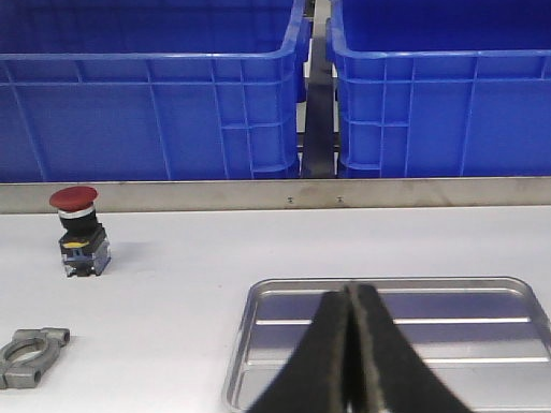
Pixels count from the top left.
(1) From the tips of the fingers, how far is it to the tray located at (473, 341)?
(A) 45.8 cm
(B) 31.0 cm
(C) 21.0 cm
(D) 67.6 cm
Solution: B
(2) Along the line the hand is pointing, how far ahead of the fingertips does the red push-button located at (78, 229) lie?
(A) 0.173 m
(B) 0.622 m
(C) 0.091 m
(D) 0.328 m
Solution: D
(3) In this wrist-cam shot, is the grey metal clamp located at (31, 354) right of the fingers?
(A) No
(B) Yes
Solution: A
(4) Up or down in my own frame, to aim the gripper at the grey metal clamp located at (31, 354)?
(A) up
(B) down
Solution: B
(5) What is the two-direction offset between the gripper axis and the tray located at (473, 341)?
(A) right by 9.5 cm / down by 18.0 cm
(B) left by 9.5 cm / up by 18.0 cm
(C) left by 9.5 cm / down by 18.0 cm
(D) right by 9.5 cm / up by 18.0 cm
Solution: A
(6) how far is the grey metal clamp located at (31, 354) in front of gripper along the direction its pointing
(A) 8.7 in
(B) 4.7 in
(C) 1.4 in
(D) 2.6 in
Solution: A
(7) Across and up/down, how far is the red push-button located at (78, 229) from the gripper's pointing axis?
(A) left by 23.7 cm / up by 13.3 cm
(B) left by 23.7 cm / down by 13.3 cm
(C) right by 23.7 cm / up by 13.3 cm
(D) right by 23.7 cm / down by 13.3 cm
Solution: B
